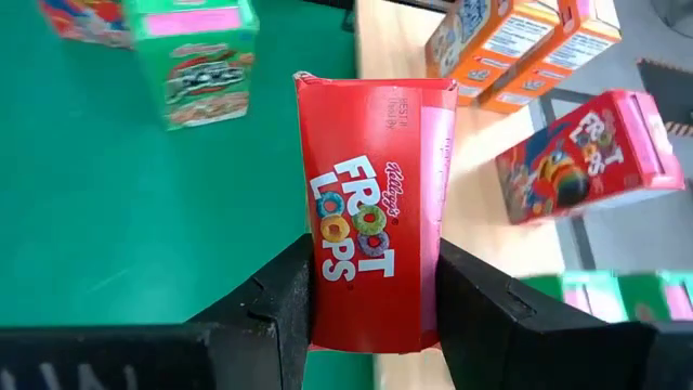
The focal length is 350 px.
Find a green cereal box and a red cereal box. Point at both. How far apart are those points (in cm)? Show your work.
Green cereal box: pixel (193, 34), depth ≈ 21.3 cm
Red cereal box: pixel (376, 122), depth ≈ 8.3 cm
Gap in the image plane ≈ 12.8 cm
Depth gap = 21.3 - 8.3 = 13.0 cm
Distance = sqrt(gap in the image plane^2 + depth gap^2) = sqrt(12.8^2 + 13.0^2) = 18.2 cm
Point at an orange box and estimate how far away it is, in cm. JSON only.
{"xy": [489, 30], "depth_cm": 26.4}
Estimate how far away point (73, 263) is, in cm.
26.0
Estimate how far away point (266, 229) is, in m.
0.310
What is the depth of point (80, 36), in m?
0.304
